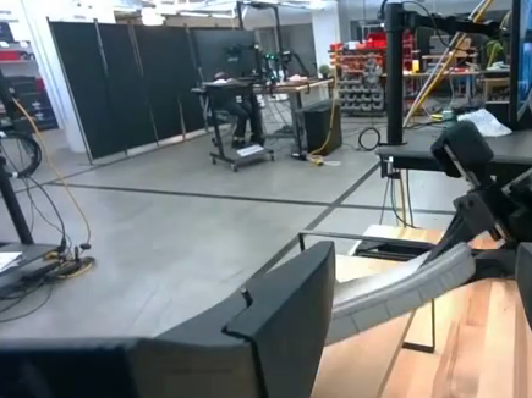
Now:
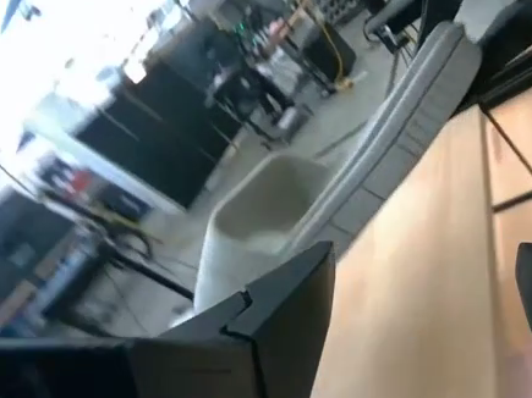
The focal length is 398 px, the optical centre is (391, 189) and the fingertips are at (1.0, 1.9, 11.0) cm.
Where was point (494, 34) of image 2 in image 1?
[483, 259]
